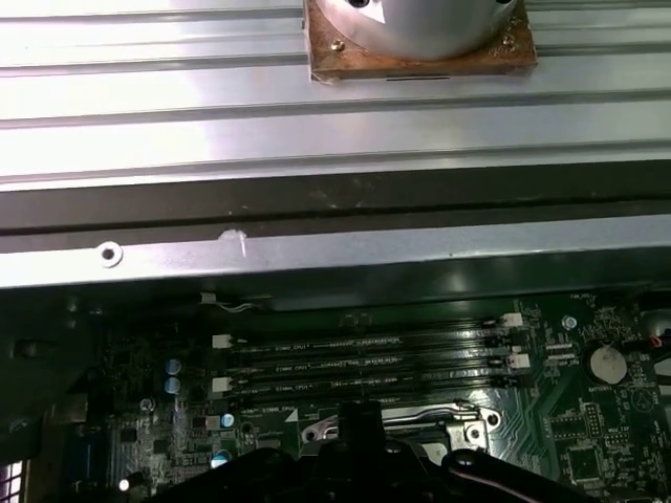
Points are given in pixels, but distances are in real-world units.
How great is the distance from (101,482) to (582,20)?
1.401 feet

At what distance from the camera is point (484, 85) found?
11.42 inches

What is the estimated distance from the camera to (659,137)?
0.931ft

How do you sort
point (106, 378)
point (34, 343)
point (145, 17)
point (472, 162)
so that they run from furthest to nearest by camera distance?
point (145, 17) > point (472, 162) > point (106, 378) > point (34, 343)

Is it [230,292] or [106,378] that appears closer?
[230,292]

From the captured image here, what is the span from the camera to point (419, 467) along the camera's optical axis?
103 millimetres

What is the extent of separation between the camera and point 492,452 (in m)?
0.214

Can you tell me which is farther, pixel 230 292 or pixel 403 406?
pixel 403 406

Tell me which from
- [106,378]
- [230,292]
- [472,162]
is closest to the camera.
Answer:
[230,292]

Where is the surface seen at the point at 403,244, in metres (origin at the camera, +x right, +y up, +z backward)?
(0.013, 0.002, -0.081)

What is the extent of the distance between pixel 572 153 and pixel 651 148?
0.185ft

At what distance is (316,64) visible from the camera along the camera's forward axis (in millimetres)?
280

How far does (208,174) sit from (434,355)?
174mm

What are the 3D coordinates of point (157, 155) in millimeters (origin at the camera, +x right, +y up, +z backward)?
(-110, 63, -257)

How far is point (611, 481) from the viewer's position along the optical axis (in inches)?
8.39

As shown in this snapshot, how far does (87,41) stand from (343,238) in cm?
30.9

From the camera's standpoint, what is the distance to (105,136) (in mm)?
259

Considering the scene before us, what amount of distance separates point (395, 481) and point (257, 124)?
9.10 inches

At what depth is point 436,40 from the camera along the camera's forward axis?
0.268 m

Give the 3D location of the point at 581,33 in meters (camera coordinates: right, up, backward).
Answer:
(0.182, 0.166, -0.303)

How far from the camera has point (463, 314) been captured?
0.228 metres

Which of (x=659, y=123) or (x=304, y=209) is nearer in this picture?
(x=304, y=209)

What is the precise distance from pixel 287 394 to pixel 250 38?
24.3cm
